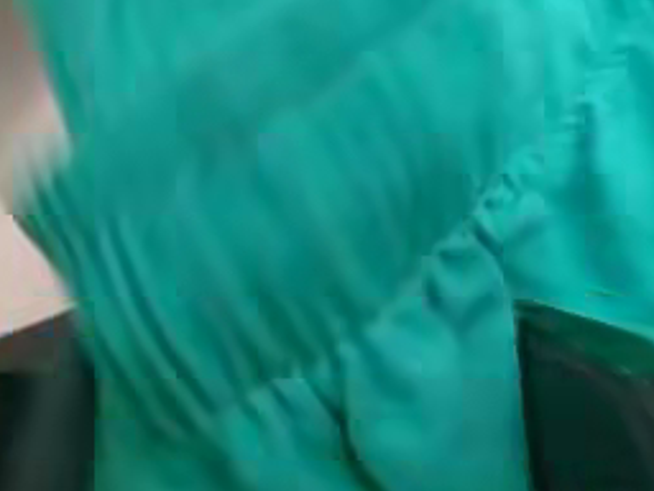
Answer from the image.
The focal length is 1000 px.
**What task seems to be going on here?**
The gripper seems to be handling a piece of clothing or fabric.

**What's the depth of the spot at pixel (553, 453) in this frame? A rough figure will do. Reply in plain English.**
About 83 millimetres.

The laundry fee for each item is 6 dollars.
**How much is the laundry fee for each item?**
The laundry fee is 6 dollars per item.

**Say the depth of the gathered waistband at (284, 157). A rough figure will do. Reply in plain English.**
The camera is 92 millimetres from the gathered waistband at (284, 157).

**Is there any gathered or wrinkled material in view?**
Yes, there is.

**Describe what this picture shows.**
A blurry close-up of teal-green fabric with a gathered, elastic-looking band, with dark gripper parts at the lower left and right edges.

